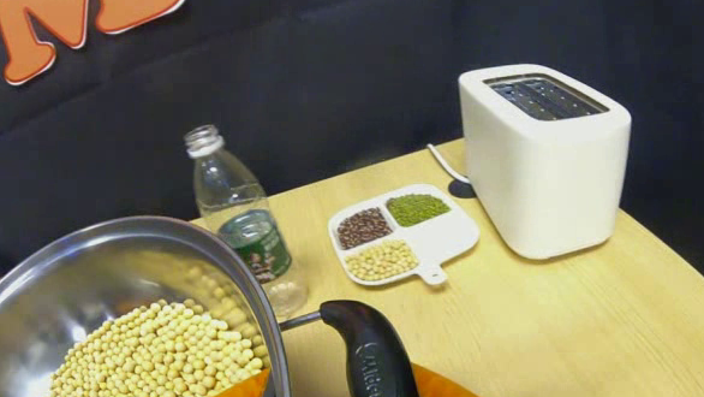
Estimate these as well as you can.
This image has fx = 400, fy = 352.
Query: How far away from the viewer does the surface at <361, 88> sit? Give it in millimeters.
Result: Its depth is about 622mm.
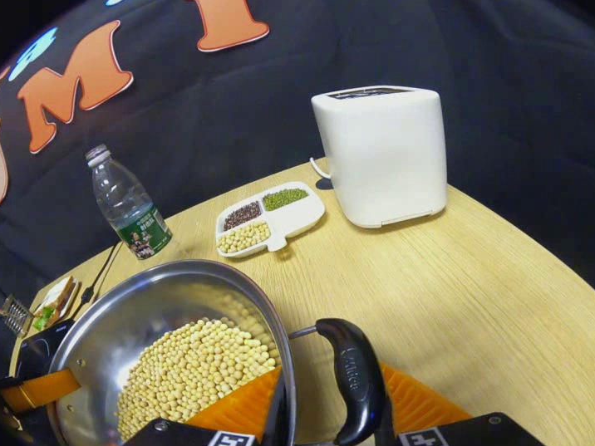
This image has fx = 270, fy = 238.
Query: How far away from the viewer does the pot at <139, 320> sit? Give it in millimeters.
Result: Its depth is about 221mm.
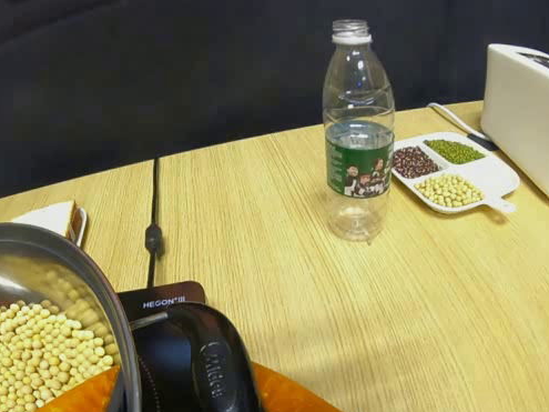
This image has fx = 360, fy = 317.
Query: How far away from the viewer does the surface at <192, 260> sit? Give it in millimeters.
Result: Its depth is about 354mm.
